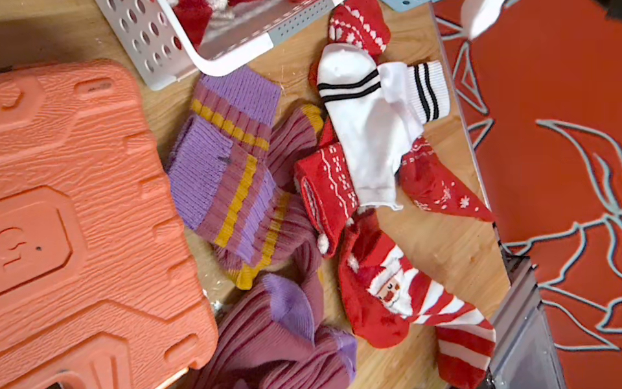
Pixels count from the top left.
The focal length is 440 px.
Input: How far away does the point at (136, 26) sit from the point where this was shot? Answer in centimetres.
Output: It's about 27.4 cm away.
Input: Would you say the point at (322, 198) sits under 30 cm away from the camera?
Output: no
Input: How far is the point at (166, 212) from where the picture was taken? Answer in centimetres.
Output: Close to 26.3 cm.
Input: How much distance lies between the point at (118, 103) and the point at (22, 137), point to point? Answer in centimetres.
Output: ~5.4 cm
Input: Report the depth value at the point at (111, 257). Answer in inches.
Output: That's 9.4 in.
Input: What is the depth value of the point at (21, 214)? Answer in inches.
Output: Its depth is about 8.2 in.
